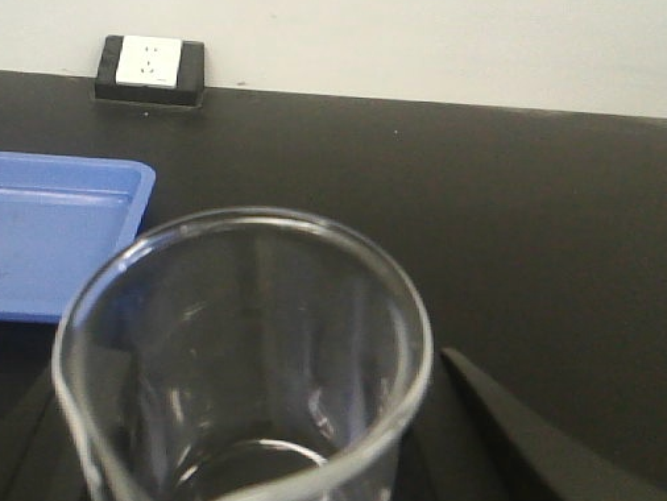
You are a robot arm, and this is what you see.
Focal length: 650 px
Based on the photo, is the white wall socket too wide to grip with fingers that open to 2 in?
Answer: yes
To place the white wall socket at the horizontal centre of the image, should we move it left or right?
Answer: right
